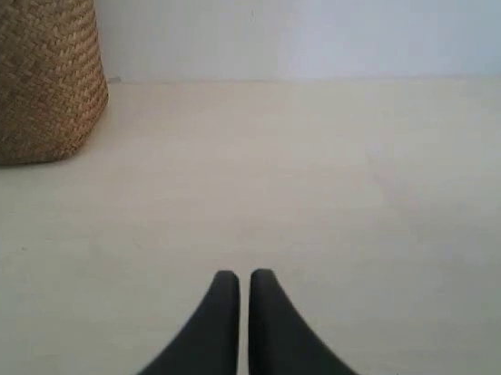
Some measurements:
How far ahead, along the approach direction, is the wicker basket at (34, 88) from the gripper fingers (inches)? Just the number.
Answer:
13.7
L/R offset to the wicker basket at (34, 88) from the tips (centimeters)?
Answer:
20.5 to the left
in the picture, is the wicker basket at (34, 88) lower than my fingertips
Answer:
no
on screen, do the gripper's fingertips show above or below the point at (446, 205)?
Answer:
below
